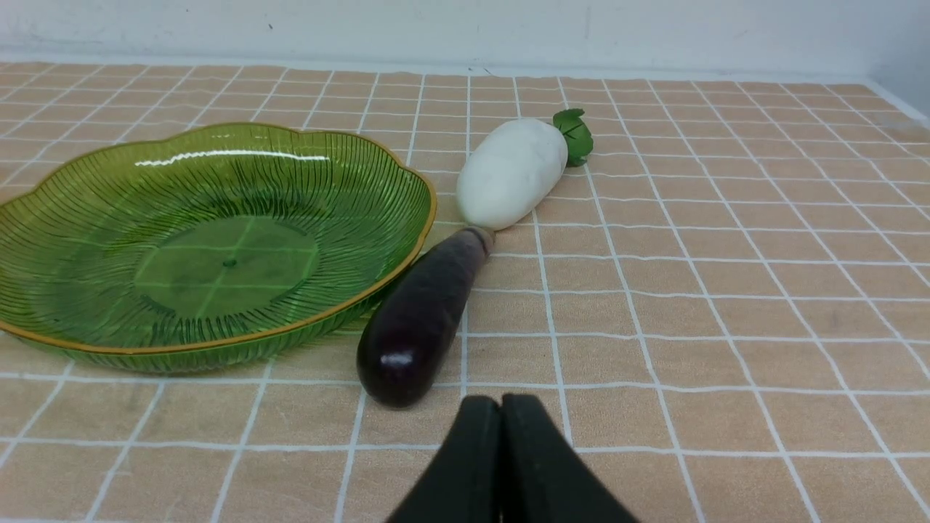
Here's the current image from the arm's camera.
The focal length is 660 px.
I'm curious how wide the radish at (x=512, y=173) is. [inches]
approx. 2.3 inches
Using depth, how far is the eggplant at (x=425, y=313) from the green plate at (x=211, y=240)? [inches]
approx. 7.4 inches
